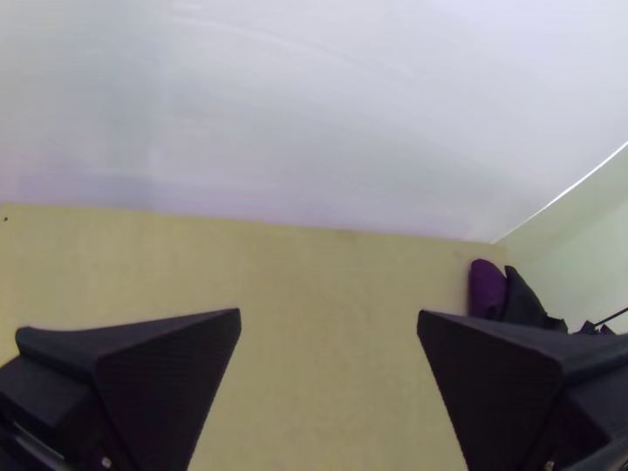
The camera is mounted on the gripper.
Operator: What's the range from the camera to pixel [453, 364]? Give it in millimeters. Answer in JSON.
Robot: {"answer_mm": 78}
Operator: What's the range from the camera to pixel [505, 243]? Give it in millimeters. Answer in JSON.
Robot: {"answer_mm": 1134}
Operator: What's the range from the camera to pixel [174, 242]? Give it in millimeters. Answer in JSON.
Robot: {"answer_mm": 379}
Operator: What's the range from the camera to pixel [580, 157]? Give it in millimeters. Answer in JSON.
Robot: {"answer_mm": 653}
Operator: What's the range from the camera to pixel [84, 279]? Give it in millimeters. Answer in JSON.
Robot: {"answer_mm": 293}
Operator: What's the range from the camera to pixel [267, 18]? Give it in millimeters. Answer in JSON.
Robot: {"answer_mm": 296}
